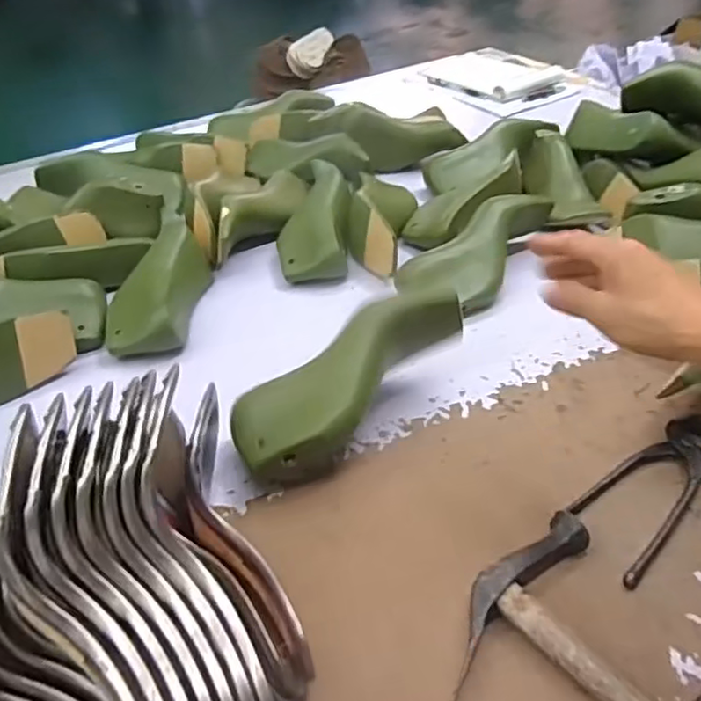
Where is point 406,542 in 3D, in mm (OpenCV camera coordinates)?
(43, 143, 496)

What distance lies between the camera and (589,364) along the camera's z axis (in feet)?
2.071

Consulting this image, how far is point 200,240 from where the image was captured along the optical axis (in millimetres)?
779

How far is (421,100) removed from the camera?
128.3 cm

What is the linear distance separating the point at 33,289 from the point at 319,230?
1.080ft

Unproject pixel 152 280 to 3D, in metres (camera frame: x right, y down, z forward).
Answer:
(-0.215, -0.078, 0.681)

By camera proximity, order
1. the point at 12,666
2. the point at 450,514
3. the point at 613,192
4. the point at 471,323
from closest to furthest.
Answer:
the point at 12,666, the point at 450,514, the point at 471,323, the point at 613,192

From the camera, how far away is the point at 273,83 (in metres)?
1.689

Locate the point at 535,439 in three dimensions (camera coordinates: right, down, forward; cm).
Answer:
(16.0, 7.4, 55.8)

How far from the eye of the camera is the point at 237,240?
0.772 m

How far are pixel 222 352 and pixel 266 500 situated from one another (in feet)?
0.699

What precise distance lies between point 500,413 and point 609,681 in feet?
0.785

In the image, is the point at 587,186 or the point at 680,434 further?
the point at 587,186

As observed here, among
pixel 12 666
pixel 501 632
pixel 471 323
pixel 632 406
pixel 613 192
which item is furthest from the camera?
pixel 613 192

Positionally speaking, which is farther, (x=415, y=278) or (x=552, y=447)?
(x=415, y=278)

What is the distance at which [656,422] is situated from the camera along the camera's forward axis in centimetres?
56.9

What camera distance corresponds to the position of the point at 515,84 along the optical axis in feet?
3.910

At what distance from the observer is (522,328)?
2.232 ft

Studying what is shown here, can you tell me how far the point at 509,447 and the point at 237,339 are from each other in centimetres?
32.1

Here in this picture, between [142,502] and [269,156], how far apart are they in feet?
2.321

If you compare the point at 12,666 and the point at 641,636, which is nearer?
the point at 12,666

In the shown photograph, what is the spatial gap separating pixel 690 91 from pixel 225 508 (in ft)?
2.468

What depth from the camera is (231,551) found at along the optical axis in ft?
1.510
